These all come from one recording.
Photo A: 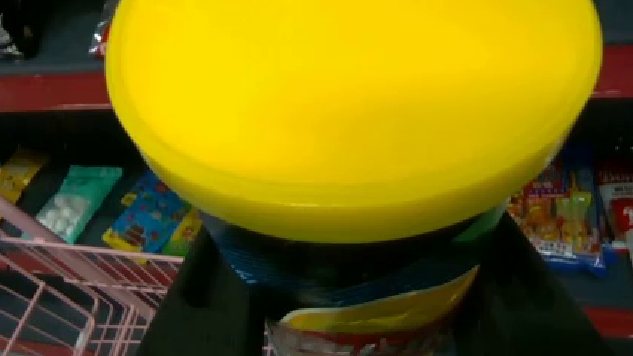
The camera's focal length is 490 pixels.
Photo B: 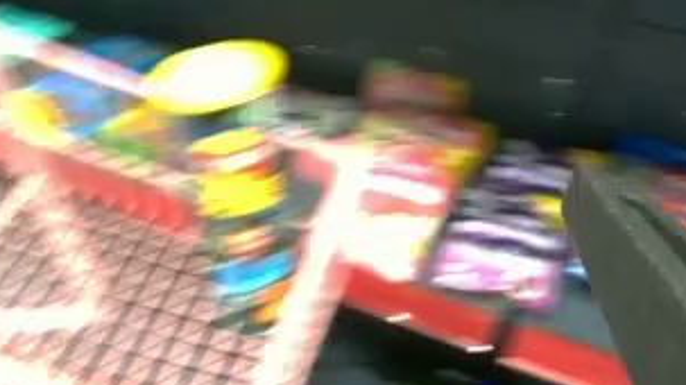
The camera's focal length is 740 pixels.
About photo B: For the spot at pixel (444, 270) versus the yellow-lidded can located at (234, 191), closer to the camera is the yellow-lidded can located at (234, 191).
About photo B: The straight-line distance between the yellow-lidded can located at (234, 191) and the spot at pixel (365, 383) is 26.2 inches.
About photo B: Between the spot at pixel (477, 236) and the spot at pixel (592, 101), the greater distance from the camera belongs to the spot at pixel (592, 101).
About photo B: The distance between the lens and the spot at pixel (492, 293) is 27.7 inches.
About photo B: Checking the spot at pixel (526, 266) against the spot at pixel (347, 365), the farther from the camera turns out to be the spot at pixel (347, 365).
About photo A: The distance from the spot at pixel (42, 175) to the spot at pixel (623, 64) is 41.4 inches.
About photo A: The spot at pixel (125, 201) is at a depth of 35.2 inches.
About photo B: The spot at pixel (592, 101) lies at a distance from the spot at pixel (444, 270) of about 11.3 inches.
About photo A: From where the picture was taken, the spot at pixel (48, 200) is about 38.4 inches away.
